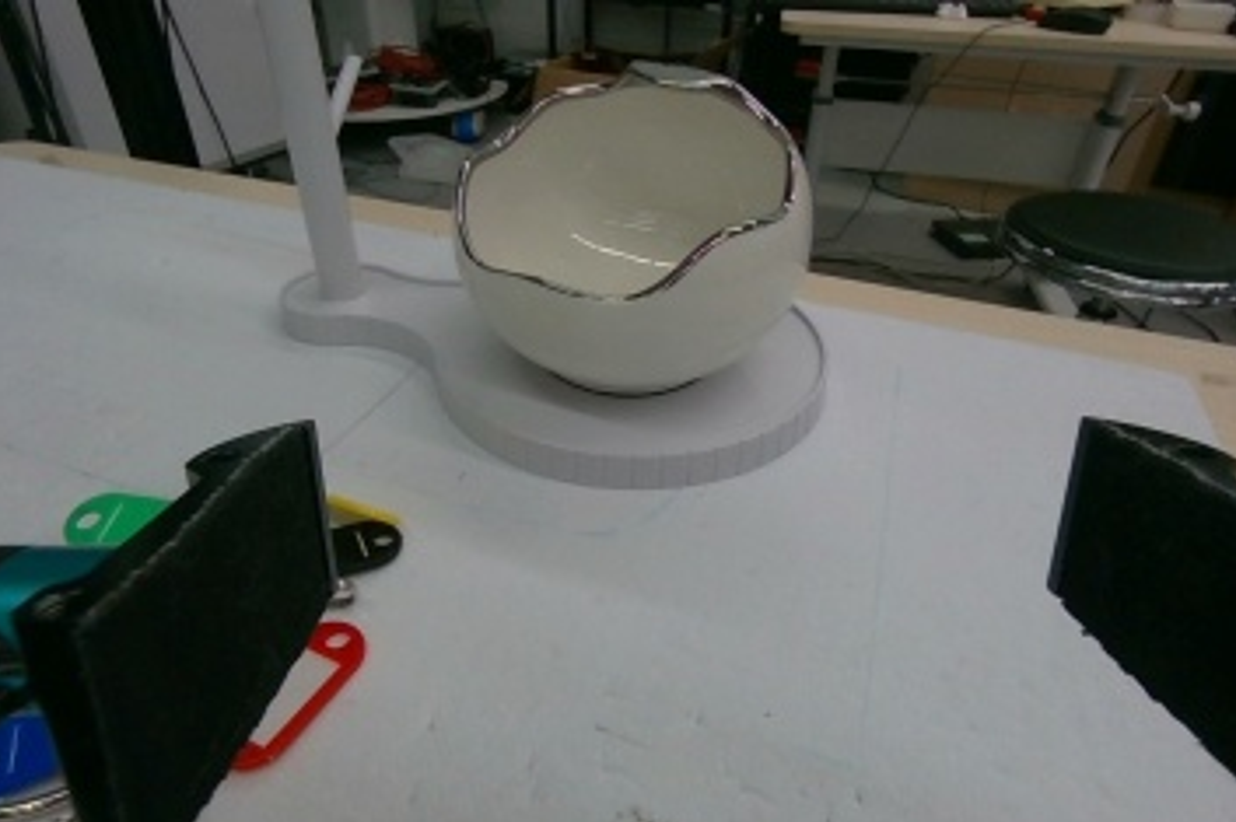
Question: how wide is the bowl, more than 50 millimetres?
Answer: yes

Question: Checking: how far is the bowl from my camera right now?
Answer: about 331 millimetres

